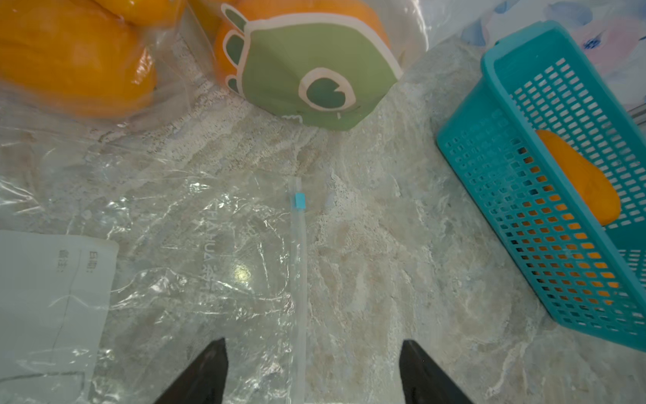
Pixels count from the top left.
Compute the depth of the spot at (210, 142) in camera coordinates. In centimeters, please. Depth: 22.3cm.
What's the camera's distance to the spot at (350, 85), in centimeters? The camera is 17.5cm from the spot at (350, 85).
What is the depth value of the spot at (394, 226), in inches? Looks like 10.8in.
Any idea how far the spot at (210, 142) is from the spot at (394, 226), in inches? About 7.7in.
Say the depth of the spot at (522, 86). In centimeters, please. About 42.5cm from the camera.
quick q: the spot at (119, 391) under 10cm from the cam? no
